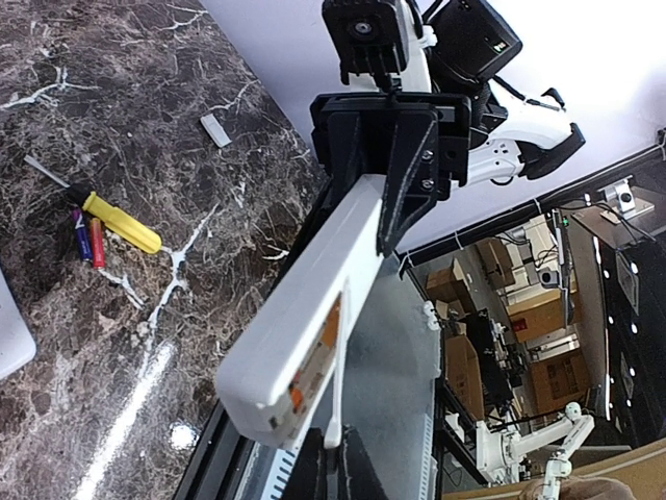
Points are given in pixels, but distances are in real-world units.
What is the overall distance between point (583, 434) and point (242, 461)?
80.8 centimetres

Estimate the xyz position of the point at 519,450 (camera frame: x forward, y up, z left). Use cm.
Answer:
(75.9, -53.5, -52.7)

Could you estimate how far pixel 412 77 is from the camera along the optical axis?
19.5 cm

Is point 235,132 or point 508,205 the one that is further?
point 508,205

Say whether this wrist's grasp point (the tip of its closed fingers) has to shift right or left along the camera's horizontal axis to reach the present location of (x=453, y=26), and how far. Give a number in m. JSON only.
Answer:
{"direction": "right", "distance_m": 0.087}

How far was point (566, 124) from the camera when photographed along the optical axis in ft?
1.26

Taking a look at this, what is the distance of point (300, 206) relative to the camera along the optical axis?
0.56 m

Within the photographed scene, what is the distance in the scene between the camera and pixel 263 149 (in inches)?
20.99

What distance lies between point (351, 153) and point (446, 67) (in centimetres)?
11.7

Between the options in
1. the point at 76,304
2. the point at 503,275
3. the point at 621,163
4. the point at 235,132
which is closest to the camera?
the point at 76,304

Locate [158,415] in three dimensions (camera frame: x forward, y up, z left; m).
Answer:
(0.249, -0.133, 0.135)

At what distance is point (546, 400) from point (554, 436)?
503.7 centimetres

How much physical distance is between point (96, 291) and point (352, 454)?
0.836 ft

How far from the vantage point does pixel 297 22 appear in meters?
0.59

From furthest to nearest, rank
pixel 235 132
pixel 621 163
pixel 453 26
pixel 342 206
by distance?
pixel 621 163 → pixel 235 132 → pixel 453 26 → pixel 342 206

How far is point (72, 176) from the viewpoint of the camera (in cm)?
25.4

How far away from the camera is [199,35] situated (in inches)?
19.40

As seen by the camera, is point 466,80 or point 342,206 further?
point 466,80

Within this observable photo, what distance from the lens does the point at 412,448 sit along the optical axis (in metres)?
0.57

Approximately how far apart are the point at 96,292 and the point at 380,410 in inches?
17.66

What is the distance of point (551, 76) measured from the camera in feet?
1.77

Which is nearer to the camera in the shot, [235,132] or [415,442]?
[235,132]

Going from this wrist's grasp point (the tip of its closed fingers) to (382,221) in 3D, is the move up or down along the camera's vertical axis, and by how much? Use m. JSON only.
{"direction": "up", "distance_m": 0.068}

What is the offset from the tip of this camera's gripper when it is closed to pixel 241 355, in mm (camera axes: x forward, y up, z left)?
(1, 26, 25)

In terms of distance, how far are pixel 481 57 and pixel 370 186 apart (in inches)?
5.61

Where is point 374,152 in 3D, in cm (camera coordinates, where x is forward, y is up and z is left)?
(21.2, 6.0, -3.1)

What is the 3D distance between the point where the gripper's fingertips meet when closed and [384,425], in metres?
0.49
